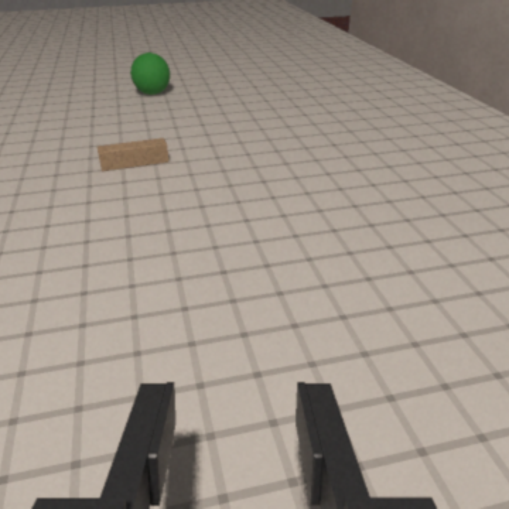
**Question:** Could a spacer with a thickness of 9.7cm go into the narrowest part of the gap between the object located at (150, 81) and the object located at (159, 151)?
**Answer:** yes

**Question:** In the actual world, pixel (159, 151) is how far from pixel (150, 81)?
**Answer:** 16.4cm

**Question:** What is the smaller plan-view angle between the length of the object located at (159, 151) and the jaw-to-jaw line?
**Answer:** 17°

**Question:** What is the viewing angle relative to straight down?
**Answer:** 55°

